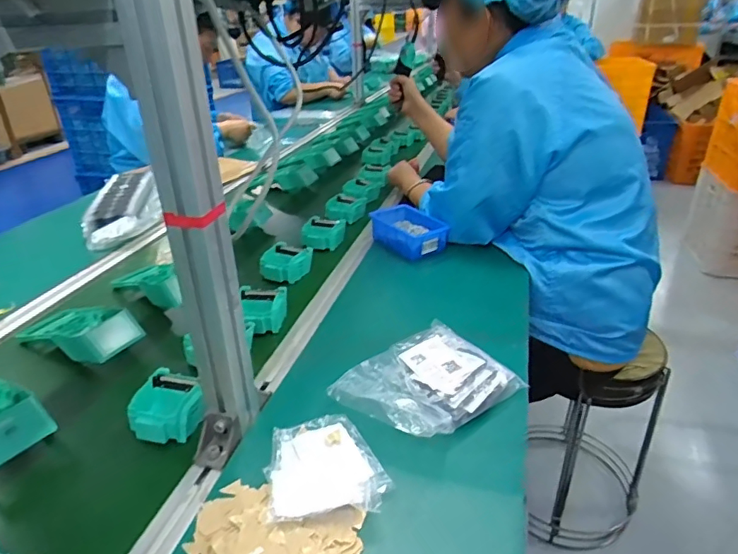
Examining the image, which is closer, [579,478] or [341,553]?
[341,553]

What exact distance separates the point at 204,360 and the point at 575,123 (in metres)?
0.679

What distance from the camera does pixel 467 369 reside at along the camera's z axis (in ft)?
2.010

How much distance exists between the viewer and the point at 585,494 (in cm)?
132.7

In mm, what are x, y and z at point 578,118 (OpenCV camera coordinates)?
(339, -256, 832)

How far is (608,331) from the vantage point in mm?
933

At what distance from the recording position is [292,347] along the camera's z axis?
2.362ft

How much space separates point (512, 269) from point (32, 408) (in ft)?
2.432

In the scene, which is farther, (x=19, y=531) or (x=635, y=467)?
(x=635, y=467)

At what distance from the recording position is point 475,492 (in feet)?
1.717

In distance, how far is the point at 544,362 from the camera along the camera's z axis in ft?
3.344

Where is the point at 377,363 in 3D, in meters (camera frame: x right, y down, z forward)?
(0.010, 0.107, 0.634)

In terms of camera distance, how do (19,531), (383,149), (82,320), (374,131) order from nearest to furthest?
1. (19,531)
2. (82,320)
3. (383,149)
4. (374,131)

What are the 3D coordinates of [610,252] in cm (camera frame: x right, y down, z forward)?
(41.5, -4.2, 88.5)

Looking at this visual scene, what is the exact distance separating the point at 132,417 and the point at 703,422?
1496 millimetres

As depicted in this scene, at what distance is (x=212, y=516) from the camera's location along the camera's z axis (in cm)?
47.9

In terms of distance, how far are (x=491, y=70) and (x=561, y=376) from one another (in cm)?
60.4

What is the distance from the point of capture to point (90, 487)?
543 mm

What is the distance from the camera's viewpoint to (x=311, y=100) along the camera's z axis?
2.223 meters

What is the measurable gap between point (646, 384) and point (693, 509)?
500 millimetres

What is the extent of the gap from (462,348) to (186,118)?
43.1 centimetres

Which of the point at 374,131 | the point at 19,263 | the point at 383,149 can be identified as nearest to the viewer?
the point at 19,263
